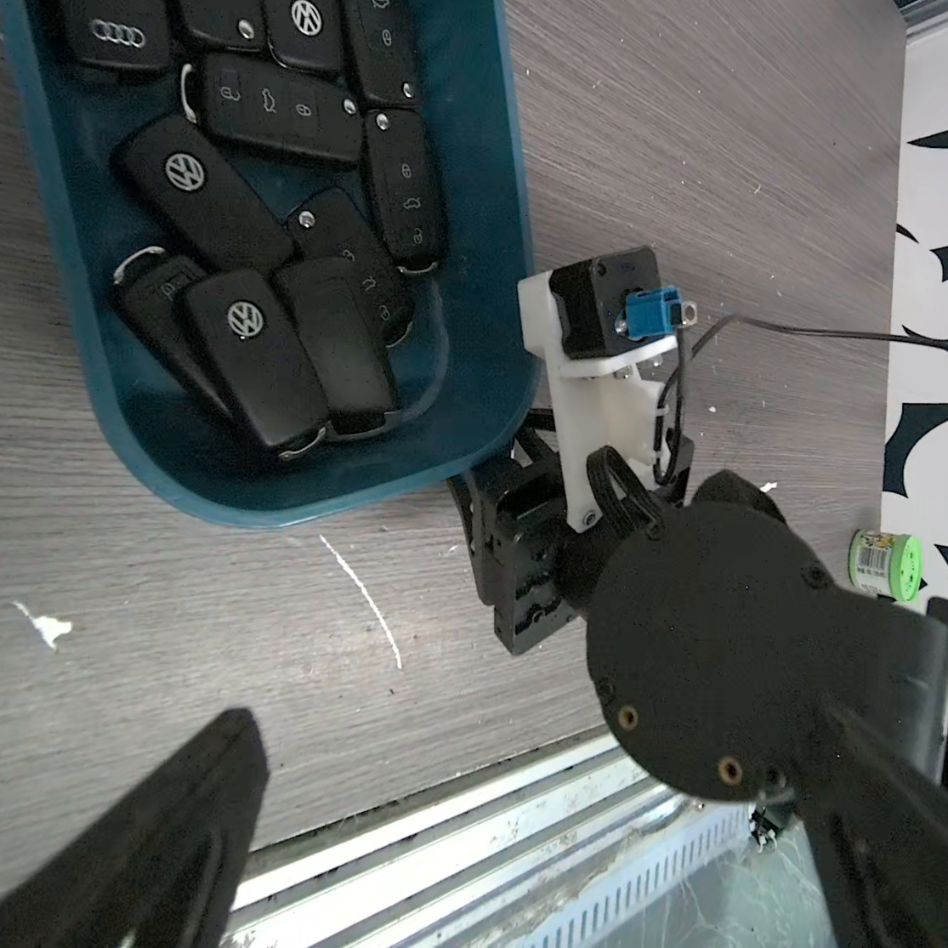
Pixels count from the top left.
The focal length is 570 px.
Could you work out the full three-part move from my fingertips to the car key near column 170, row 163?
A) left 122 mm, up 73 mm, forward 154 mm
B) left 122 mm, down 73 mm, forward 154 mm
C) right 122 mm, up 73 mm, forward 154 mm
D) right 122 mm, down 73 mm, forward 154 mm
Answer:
A
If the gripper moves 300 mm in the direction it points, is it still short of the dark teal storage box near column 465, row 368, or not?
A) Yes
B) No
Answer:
B
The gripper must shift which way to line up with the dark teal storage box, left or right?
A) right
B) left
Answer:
B
